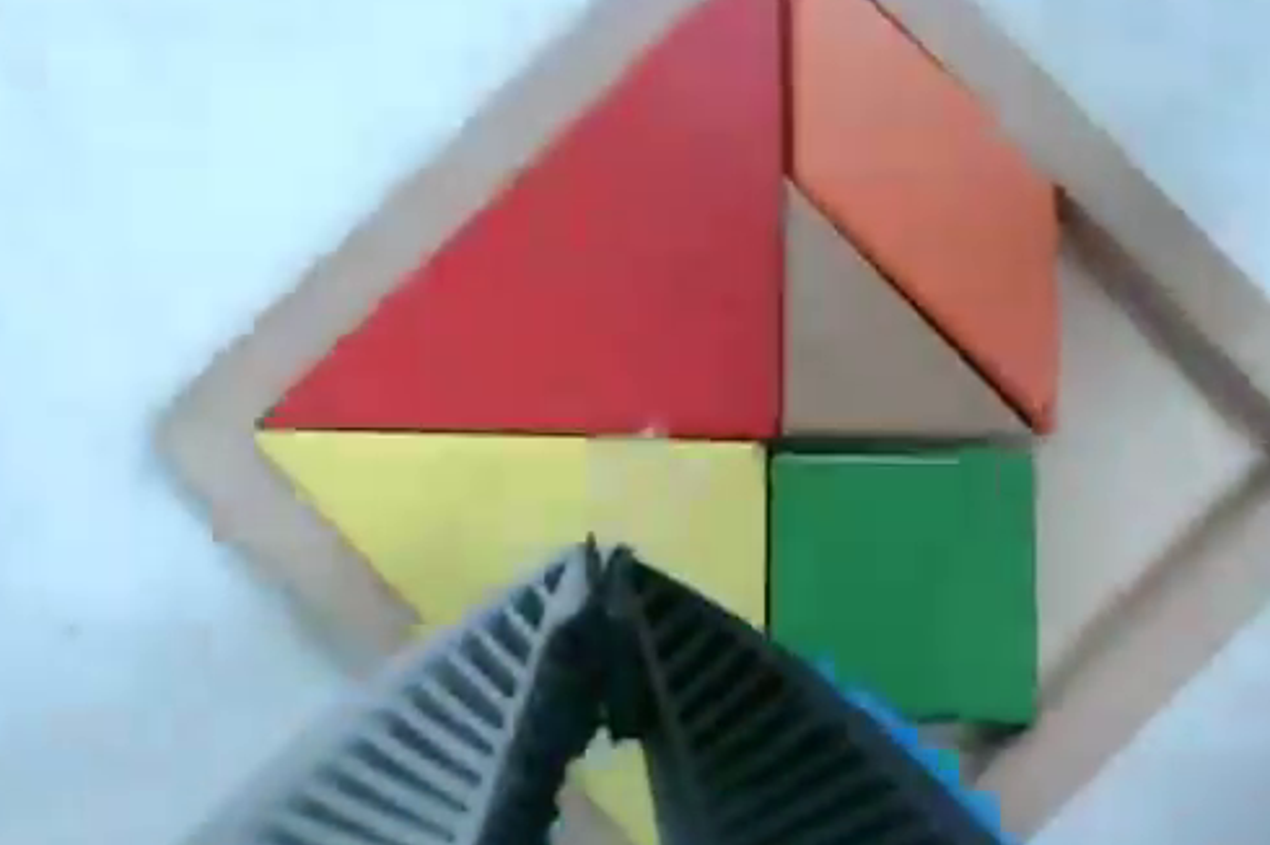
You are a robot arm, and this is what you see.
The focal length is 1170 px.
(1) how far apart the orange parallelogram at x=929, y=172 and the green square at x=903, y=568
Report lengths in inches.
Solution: Approximately 2.0 inches.
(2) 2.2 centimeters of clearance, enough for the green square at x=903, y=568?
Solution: No.
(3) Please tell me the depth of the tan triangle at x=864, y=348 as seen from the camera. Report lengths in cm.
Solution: Approximately 15.1 centimeters.
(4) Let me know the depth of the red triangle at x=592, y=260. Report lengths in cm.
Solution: Approximately 15.1 centimeters.
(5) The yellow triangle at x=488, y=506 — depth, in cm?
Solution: Approximately 15.0 centimeters.
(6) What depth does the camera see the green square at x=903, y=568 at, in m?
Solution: Approximately 0.149 meters.
